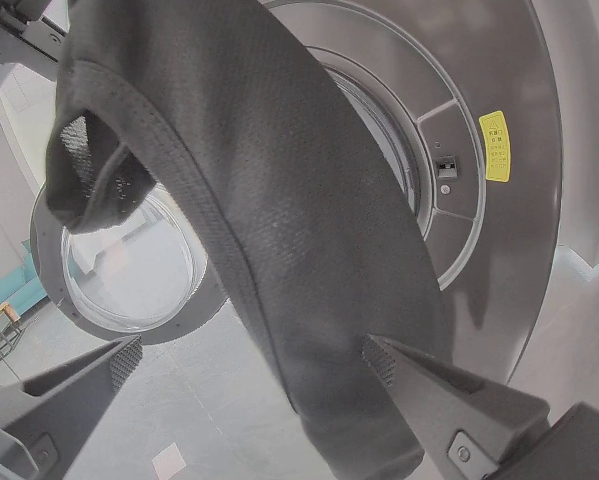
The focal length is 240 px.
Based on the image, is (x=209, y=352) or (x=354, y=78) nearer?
(x=354, y=78)

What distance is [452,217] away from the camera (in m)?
0.220

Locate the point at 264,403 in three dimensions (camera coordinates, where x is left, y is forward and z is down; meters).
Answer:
(0.072, 0.536, 0.412)

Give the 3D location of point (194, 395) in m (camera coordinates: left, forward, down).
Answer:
(0.293, 0.606, 0.475)

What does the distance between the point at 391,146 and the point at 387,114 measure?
0.101ft

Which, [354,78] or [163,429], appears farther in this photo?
[163,429]

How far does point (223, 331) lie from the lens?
814mm

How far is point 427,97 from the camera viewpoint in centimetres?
16.8

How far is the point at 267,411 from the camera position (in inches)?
20.31

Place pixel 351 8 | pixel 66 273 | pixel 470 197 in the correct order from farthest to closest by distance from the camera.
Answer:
pixel 66 273 → pixel 470 197 → pixel 351 8

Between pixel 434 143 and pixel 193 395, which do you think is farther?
pixel 193 395

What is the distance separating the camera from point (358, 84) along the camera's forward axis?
7.84 inches

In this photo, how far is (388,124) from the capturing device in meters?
0.204

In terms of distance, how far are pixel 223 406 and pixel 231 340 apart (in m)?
0.239

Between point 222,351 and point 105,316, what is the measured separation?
44.0cm

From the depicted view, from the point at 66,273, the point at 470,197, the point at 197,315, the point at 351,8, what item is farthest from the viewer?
the point at 197,315

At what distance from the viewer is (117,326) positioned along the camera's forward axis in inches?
15.00

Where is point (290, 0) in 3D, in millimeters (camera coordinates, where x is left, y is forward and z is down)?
(-3, 164, -225)

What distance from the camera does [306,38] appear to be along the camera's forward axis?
19.1cm

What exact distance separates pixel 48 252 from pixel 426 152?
0.604 meters

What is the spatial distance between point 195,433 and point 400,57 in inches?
31.99

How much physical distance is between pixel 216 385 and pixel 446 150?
0.757m

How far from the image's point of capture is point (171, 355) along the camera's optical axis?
2.560 feet
